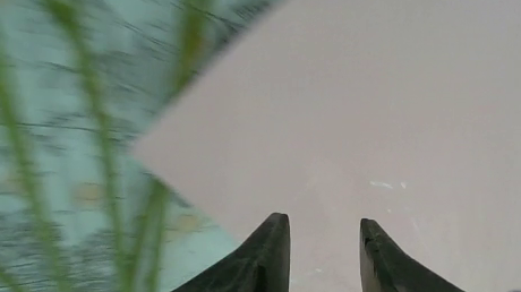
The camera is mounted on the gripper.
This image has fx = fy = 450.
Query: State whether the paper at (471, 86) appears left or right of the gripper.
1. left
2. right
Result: 2. right
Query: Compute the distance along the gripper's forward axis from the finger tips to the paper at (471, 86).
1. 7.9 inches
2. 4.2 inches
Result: 2. 4.2 inches
